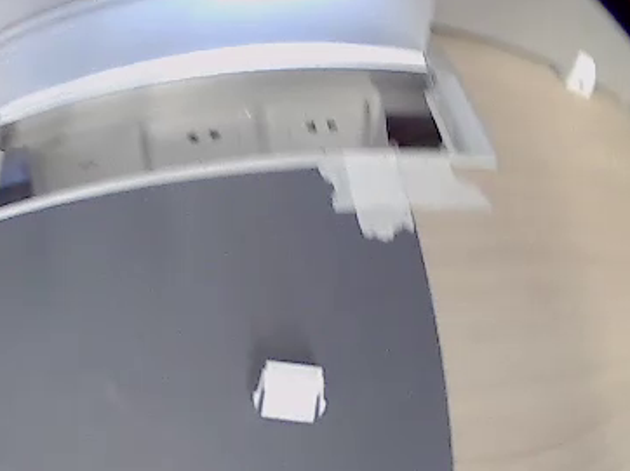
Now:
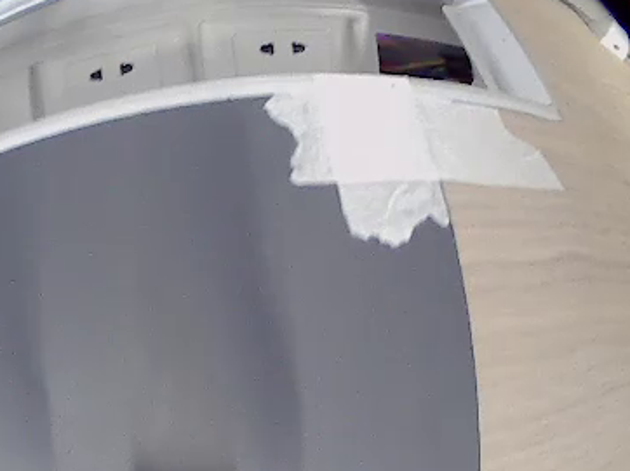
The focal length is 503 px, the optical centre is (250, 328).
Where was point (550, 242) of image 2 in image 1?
[481, 239]
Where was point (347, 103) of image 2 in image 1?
[360, 167]
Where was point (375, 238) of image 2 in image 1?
[374, 237]
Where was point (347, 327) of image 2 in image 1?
[362, 280]
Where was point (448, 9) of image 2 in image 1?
[428, 94]
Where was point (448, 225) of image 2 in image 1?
[414, 232]
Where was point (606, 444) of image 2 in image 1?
[540, 364]
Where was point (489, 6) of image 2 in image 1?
[459, 86]
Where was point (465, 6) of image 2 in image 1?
[440, 89]
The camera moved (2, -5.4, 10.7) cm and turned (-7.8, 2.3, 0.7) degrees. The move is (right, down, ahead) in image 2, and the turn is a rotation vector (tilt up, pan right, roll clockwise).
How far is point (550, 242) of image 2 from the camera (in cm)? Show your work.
Same point in image 1: (481, 239)
Lens distortion: too large to triangulate
Depth ≈ 12.2 cm
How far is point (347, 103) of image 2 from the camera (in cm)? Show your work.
Same point in image 1: (360, 167)
Lens distortion: too large to triangulate
Depth ≈ 12.2 cm
